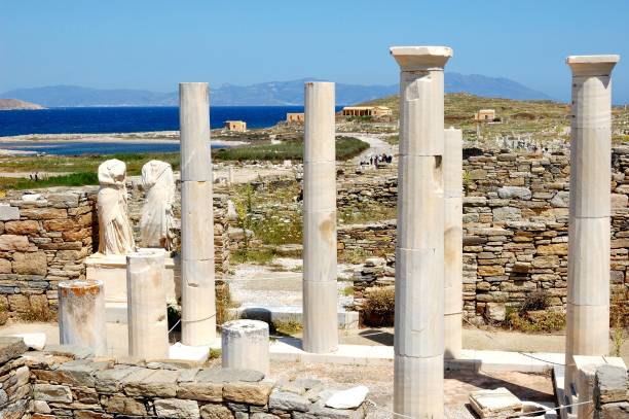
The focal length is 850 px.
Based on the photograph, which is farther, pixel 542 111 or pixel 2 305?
pixel 542 111

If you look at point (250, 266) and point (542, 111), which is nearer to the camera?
point (250, 266)

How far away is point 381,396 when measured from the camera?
33.8ft

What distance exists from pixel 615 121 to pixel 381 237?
36.0 metres

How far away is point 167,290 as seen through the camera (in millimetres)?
13820

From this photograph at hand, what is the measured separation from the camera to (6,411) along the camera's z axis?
789cm

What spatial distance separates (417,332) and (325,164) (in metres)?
3.58

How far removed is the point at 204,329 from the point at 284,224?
1011 cm

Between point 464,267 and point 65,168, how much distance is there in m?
38.7

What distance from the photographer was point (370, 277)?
44.9 feet

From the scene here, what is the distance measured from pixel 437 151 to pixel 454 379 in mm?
3795

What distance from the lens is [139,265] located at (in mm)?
11000

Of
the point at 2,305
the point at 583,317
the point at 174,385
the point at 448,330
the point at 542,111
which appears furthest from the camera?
the point at 542,111

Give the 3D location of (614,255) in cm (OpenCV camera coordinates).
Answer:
(469, 72, 1325)

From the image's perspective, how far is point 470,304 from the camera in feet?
44.1

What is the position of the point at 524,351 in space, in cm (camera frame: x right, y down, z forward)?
(298, 201, 1198)

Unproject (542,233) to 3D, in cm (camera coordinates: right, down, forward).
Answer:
(359, 37, 1333)

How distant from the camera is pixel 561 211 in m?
20.7

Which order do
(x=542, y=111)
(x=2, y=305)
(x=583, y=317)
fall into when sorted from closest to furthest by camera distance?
(x=583, y=317) < (x=2, y=305) < (x=542, y=111)

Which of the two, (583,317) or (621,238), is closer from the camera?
(583,317)

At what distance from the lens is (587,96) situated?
9023mm

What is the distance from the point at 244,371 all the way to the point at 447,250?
4.50 meters

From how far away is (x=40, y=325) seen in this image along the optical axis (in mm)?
13859
